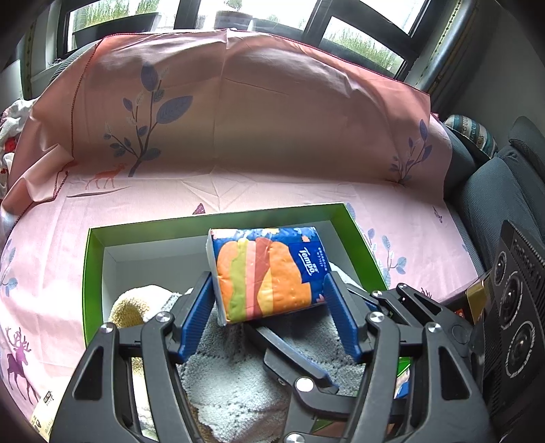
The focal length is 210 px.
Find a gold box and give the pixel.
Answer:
(477, 296)

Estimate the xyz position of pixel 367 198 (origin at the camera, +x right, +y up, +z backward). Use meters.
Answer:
(0.183, 0.048, -0.377)

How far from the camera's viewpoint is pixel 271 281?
106 mm

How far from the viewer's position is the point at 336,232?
0.817 ft

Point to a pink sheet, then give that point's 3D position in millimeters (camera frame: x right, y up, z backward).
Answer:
[238,136], at (-58, 144, -325)

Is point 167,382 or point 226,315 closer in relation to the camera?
point 167,382

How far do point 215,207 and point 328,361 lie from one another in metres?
0.222

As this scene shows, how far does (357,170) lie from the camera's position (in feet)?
1.367

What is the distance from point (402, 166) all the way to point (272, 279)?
1.642ft

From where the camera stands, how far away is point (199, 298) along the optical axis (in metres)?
0.088

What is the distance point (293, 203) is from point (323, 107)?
0.192 metres

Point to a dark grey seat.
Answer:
(494, 204)

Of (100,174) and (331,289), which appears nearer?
(331,289)

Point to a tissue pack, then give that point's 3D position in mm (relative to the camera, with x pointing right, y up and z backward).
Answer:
[269,272], at (-2, -26, -107)

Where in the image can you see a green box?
[93,272]

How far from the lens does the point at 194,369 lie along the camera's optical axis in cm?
8.8

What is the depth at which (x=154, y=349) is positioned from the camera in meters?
0.053

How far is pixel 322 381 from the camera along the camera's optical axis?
6.9 centimetres

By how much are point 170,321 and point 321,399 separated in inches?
2.70

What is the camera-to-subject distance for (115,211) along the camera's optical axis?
0.707 ft

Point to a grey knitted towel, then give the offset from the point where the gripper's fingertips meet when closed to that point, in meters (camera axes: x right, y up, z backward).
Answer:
(245,385), offset (-0.014, -0.049, 0.047)

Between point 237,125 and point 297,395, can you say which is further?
point 237,125

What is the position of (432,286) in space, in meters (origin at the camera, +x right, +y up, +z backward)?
(0.299, -0.119, -0.296)
